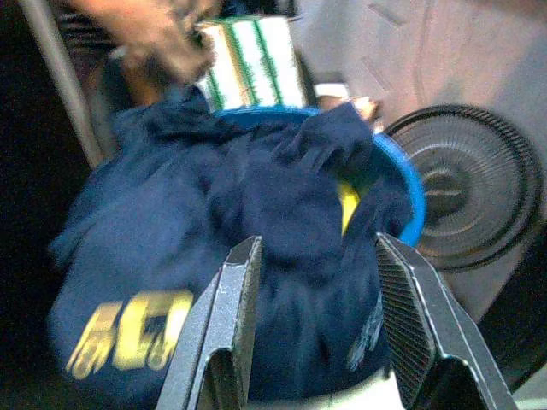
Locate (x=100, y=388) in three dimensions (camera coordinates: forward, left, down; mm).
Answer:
(184, 93, 98)

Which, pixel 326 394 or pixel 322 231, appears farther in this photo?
pixel 322 231

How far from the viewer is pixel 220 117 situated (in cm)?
43.2

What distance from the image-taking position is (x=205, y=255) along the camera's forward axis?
0.783 feet

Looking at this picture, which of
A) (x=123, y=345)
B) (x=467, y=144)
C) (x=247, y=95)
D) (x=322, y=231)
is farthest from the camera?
(x=467, y=144)

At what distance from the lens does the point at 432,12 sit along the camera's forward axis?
99.9 cm

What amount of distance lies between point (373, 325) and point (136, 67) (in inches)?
14.04

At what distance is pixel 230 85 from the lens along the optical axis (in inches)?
19.74

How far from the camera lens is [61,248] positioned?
0.841 feet

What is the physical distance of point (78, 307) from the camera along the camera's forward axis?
0.207 meters

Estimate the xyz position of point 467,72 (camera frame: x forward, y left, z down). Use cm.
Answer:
(86.1, -47.4, -32.8)

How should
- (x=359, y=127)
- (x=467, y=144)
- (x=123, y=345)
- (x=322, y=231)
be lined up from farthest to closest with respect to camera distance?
(x=467, y=144), (x=359, y=127), (x=322, y=231), (x=123, y=345)

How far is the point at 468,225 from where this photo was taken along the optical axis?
0.684 m

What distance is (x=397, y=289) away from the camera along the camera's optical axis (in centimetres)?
8.9

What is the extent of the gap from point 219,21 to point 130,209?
1.119 ft

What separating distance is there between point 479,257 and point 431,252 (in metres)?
0.087

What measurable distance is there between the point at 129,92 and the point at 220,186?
29.7cm

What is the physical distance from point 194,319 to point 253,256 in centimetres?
2.5

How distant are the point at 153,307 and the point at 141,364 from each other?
0.100 feet

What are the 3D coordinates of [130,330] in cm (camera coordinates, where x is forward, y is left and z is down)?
(19.4, 8.2, 7.0)

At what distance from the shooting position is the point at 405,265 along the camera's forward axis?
0.286 feet

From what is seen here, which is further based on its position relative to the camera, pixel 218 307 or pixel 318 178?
pixel 318 178

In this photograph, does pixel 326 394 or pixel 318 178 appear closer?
pixel 326 394
